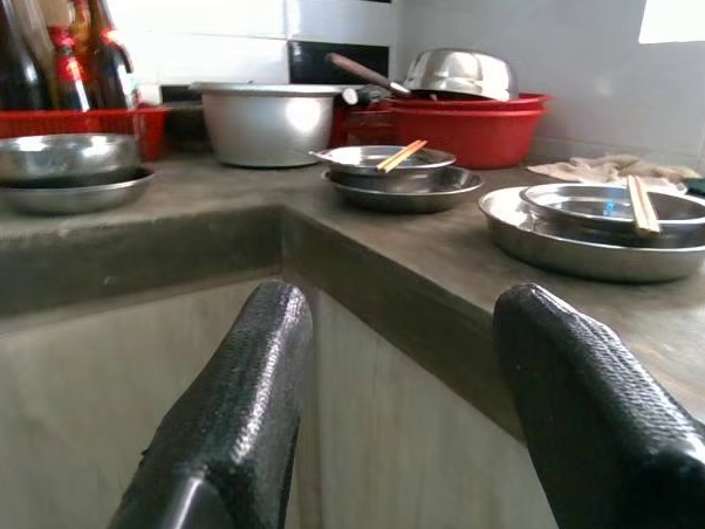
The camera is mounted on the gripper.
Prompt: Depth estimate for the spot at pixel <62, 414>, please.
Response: 0.507 meters.

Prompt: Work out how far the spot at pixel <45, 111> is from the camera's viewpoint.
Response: 0.682 meters.

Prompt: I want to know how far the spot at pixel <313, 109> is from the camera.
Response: 0.730 meters.

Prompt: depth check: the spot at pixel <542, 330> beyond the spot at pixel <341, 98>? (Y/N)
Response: N.

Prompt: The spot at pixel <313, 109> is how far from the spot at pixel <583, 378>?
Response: 0.716 meters.

